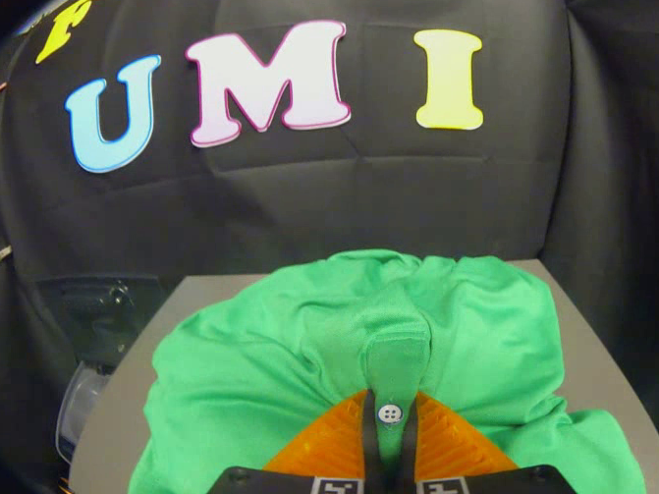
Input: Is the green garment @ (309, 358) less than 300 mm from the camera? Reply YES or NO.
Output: YES
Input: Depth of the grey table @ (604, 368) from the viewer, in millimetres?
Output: 161 mm
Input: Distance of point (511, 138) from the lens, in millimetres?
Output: 625 mm
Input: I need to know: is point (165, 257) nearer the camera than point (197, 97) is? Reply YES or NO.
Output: NO
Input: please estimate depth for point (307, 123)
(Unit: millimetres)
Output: 649 mm
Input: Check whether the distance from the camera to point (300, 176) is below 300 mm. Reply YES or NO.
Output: NO
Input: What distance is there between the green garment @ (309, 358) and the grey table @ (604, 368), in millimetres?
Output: 220 mm
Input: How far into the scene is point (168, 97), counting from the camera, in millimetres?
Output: 599 mm
